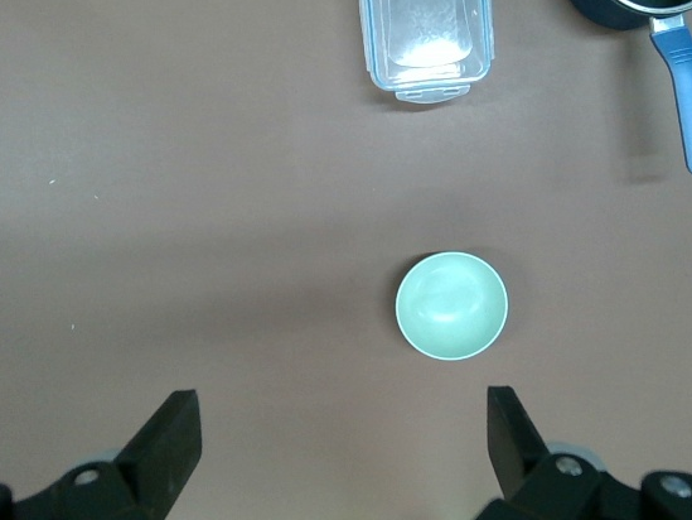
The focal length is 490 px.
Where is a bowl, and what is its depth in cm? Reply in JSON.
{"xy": [453, 295], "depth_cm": 63.8}
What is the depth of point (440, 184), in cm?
62.4
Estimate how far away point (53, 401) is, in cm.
66.6
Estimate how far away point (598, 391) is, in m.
0.655
